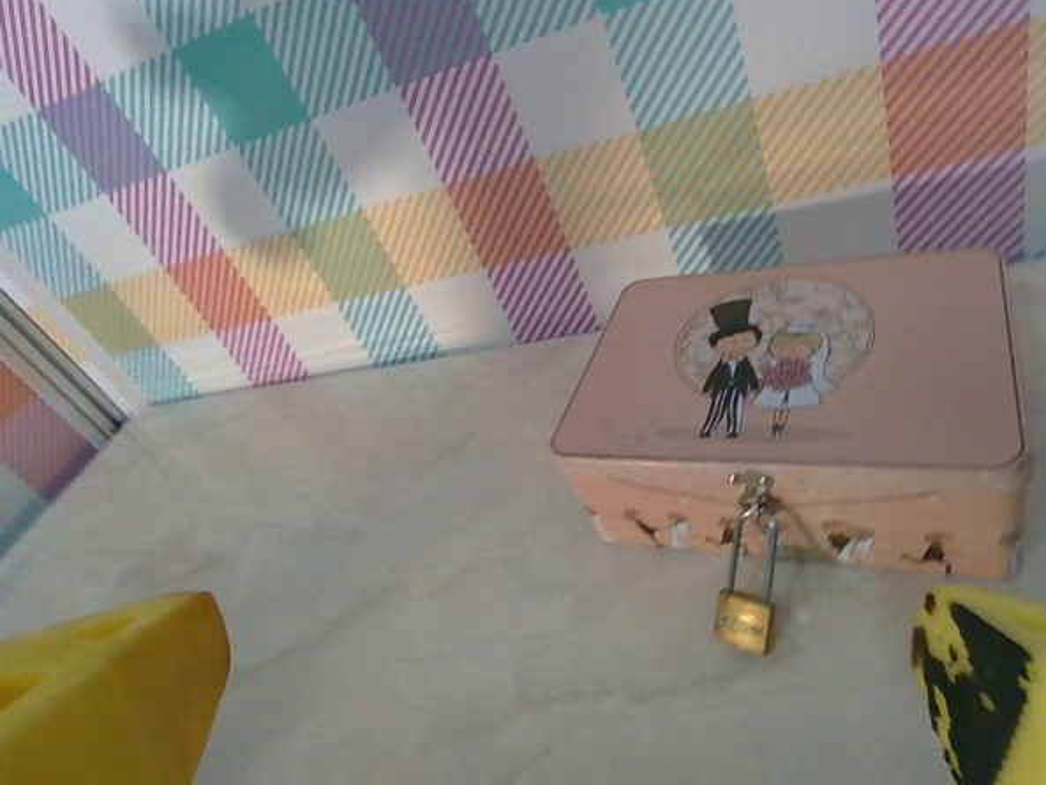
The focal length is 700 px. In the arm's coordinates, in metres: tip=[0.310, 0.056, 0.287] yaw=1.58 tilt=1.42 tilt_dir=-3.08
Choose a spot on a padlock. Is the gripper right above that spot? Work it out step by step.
Padlock: pixel (747, 618)
Spot straight below the gripper: below the image
Gap right in the image ≈ 0.013 m
Gap up in the image ≈ 0.162 m
Image right, in the arm's axes = (cos(yaw), sin(yaw)) = (cos(1.58), sin(1.58)) = (-0.009, 1.000)
Image up, in the arm's axes = (-sin(yaw), cos(yaw)) = (-1.000, -0.009)
Move = gap right × image right + gap up × image up = 0.013 × (-0.009, 1.000) + 0.162 × (-1.000, -0.009) = (-0.162, 0.012) m
Target = tip + move = (0.310, 0.056) + (-0.162, 0.012) = (0.148, 0.068) m
Length of the move = √((-0.162)² + 0.012²) = 0.162 m
Lined up (within 0.02 m)? 0.162 ≥ 0.02, so no
